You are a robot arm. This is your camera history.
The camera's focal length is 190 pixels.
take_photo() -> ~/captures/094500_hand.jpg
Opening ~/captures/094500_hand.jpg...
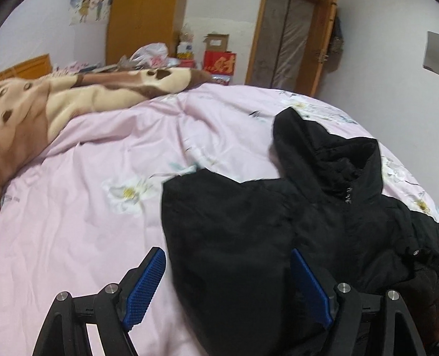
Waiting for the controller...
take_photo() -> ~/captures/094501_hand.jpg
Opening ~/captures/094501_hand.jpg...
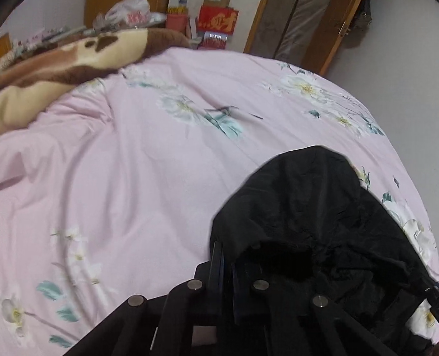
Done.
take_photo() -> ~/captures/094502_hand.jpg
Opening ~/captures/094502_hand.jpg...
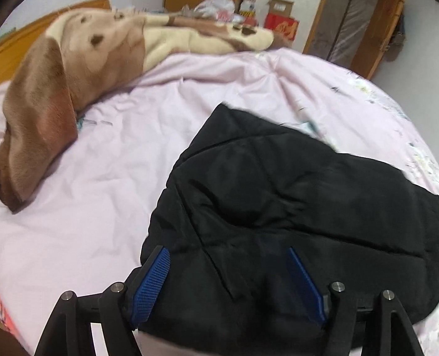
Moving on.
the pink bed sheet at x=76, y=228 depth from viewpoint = 22.7 centimetres
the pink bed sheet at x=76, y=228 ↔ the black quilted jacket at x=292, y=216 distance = 30.0 centimetres
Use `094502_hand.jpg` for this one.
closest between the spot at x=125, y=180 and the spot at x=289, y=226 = the spot at x=289, y=226
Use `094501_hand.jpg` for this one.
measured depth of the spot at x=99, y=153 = 25.2 centimetres
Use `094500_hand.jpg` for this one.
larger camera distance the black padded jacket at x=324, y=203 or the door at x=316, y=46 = the door
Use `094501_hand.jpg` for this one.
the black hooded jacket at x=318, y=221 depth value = 19.3 centimetres
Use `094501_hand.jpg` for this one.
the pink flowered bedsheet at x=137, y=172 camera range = 23.9 centimetres
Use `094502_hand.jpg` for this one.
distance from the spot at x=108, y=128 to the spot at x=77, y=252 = 26.8 centimetres
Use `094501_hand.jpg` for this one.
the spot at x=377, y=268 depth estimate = 15.6 centimetres
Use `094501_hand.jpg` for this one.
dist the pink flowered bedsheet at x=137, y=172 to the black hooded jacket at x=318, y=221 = 23.2 centimetres
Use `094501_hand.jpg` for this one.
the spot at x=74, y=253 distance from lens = 16.2 centimetres
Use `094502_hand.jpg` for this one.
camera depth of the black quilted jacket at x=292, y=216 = 17.7 centimetres
